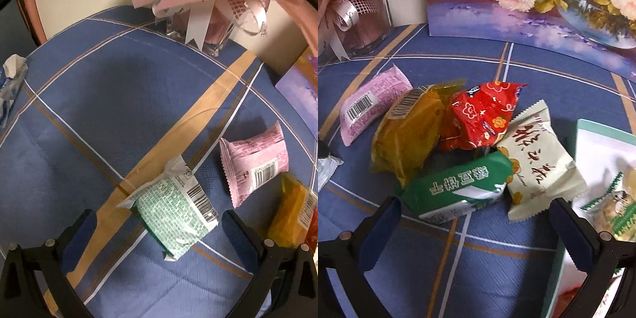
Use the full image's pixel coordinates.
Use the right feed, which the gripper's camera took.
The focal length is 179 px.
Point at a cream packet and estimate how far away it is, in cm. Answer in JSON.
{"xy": [540, 161], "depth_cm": 12.4}
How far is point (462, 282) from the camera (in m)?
0.11
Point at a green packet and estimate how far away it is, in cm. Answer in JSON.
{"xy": [459, 187], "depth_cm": 10.6}
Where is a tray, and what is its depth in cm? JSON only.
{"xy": [587, 127], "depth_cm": 14.3}
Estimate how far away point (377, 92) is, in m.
0.17
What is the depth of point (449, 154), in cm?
16.1
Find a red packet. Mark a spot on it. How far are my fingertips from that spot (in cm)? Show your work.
Where the fingertips would meet: pixel (474, 193), depth ≈ 12.9 cm
Red packet: pixel (482, 115), depth ≈ 13.0 cm
Forward = object depth - fingertip depth = 13.0 - 12.9 = 0.1 cm
Right of the fingertips ≈ 0.6 cm
Down from the fingertips ≈ -5.8 cm
Distance = √(forward² + right² + down²) = √(0.1² + 0.6² + (-5.8)²) = 5.8 cm
